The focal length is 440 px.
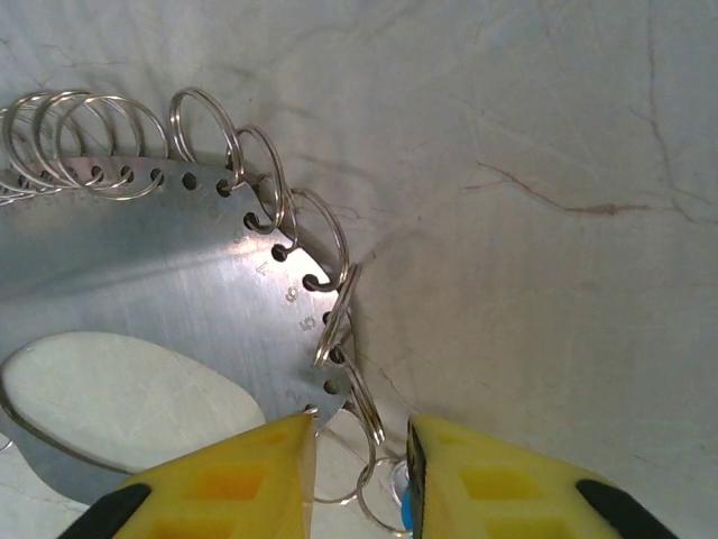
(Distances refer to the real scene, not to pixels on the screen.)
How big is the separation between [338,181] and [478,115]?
3.1 centimetres

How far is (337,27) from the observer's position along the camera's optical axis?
8.4 cm

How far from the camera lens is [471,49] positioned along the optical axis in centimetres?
7.7

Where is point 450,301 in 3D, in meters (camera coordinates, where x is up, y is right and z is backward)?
(-0.006, 0.020, -0.091)

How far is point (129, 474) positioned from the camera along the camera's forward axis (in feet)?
0.482

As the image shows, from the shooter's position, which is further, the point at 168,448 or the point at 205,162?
the point at 168,448

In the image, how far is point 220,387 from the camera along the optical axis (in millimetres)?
122

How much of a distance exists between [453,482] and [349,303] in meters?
0.045

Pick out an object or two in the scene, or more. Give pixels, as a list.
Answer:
- keyring (332, 231)

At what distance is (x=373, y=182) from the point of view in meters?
0.090

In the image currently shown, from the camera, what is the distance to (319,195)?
0.095 m

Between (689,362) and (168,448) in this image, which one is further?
(168,448)

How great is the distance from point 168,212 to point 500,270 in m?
0.081

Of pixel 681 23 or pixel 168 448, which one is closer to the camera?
pixel 681 23

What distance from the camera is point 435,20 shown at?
0.078 m

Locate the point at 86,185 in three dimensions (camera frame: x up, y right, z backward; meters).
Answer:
(0.022, -0.070, -0.114)

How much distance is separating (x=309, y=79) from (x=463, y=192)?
0.127 ft

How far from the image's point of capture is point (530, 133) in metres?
0.078
